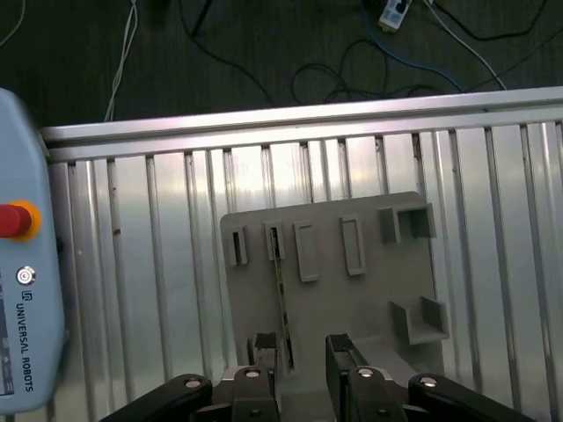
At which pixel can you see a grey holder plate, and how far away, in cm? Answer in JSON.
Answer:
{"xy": [369, 300], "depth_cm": 35.2}

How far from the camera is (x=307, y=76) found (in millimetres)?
1202

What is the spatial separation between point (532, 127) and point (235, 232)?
336mm

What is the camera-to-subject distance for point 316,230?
13.82 inches

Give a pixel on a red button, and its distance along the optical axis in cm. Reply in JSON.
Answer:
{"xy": [18, 221], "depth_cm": 29.1}

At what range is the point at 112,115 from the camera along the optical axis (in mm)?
1171

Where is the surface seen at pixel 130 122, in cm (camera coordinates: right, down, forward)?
(-15.3, -9.6, 35.5)

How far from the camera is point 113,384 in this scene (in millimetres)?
347

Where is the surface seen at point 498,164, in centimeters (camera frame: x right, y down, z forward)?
(23.3, -5.5, 36.9)

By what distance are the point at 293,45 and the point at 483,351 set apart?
1.13 metres

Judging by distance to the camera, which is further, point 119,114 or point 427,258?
point 119,114

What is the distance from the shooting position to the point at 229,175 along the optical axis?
363 mm

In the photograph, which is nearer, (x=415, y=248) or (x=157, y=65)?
(x=415, y=248)

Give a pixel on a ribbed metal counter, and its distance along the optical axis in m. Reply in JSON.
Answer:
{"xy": [133, 265], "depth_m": 0.352}

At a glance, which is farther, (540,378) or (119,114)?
(119,114)

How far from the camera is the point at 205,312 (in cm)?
35.4

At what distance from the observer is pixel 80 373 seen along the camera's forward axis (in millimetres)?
346

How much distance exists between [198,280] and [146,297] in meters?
0.05

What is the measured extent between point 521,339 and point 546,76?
130.5 centimetres

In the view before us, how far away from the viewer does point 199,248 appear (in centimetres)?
35.7

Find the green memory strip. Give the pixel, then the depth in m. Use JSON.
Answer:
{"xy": [281, 300], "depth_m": 0.343}
